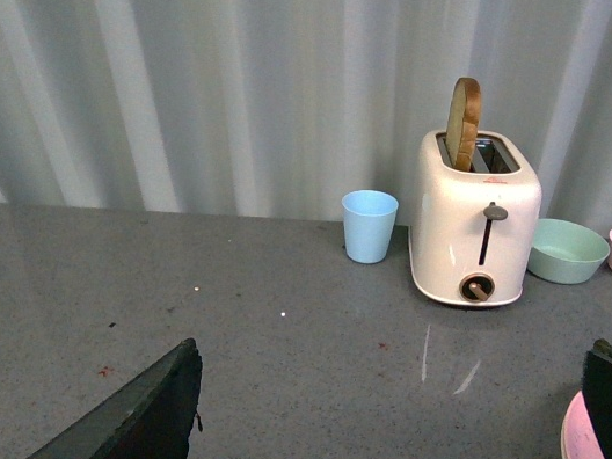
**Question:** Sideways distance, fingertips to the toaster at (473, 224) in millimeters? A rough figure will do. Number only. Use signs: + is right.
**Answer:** 129

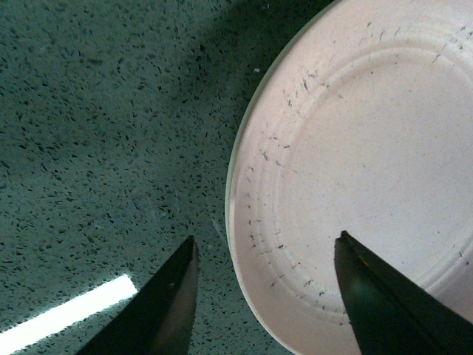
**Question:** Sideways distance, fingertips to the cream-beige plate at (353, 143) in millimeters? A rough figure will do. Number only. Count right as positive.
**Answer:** 60

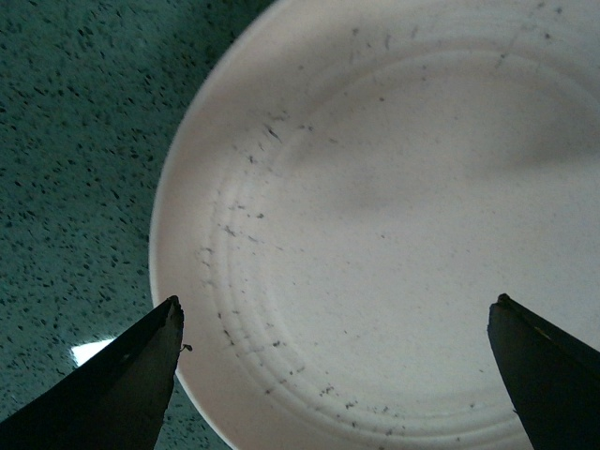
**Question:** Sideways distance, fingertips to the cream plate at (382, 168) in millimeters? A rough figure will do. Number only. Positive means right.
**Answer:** 23

